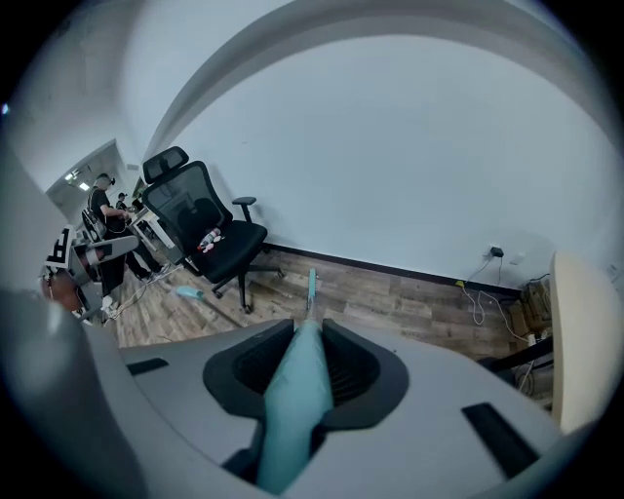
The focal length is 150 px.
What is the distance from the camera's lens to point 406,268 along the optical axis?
0.934 m

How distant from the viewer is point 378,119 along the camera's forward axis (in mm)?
458

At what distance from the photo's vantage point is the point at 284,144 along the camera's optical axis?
2.308 feet

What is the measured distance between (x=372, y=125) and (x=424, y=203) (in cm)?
43.8

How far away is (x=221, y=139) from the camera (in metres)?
0.810

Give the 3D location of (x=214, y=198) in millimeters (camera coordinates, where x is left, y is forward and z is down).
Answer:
(784, 1036, -389)

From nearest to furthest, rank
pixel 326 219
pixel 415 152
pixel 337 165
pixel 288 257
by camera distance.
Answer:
pixel 415 152
pixel 337 165
pixel 326 219
pixel 288 257

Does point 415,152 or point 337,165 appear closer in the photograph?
point 415,152

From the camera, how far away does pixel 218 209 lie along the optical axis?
1076 mm

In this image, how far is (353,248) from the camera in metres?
1.022

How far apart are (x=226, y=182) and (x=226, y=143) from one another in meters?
0.355

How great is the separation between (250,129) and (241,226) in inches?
27.01

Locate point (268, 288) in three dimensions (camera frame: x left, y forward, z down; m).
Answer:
(0.354, 1.155, 0.352)

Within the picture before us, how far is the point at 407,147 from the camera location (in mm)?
486

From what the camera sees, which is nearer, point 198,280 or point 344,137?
point 344,137

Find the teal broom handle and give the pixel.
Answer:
[290,399]

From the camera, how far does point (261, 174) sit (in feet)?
2.985

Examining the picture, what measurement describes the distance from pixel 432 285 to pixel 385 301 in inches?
15.55
